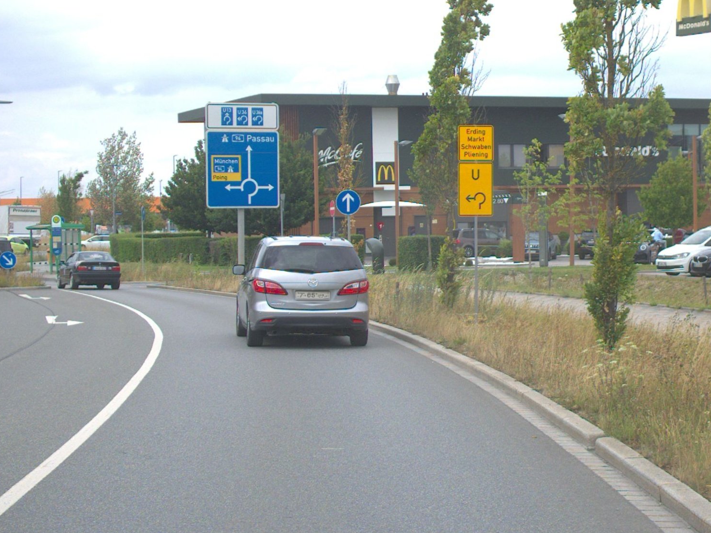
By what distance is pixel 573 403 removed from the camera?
14.2 meters

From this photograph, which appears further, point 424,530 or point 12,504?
point 12,504

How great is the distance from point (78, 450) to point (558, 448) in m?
3.45

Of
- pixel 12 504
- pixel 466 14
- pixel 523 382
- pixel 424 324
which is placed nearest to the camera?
pixel 12 504

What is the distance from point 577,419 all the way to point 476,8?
1731cm

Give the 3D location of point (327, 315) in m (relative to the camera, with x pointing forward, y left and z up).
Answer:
(22.64, 0.38, -0.67)

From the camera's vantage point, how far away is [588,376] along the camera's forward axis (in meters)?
16.3

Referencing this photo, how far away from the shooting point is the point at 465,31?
96.0 ft

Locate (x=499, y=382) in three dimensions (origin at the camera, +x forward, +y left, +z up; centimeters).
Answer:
(1753, -153, -123)

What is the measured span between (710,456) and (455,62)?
2000 cm

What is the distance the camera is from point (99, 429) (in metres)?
13.0

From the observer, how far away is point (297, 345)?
23.5 meters

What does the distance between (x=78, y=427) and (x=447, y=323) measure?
485 inches

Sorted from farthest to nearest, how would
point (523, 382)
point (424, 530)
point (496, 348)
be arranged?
point (496, 348), point (523, 382), point (424, 530)

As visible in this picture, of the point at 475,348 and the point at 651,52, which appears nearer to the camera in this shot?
the point at 651,52

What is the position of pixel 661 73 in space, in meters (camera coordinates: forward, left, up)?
(18.95, -3.54, 2.21)

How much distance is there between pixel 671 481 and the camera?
9.69m

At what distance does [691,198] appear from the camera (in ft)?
259

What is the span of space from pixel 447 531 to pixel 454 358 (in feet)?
40.6

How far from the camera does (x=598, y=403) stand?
44.6 feet

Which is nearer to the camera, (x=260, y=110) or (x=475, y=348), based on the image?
(x=475, y=348)

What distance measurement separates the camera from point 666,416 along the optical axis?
36.9 ft

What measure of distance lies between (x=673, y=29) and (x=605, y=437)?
8145 millimetres
